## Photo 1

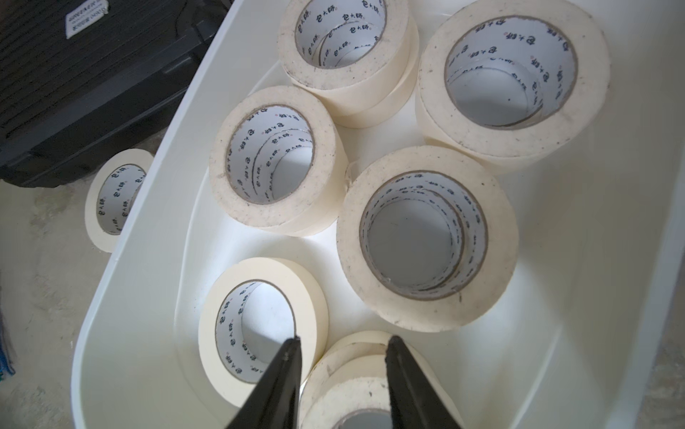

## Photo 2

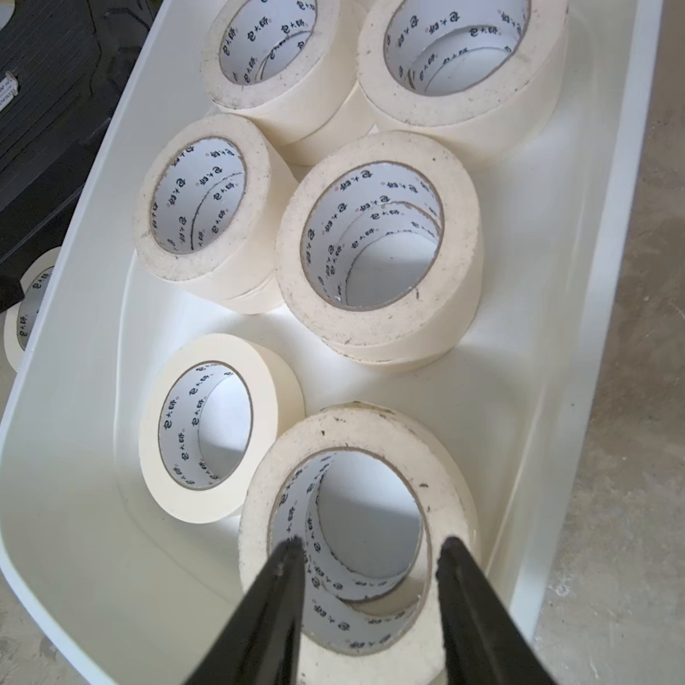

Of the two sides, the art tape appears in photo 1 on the left.
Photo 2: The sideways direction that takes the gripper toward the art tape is left.
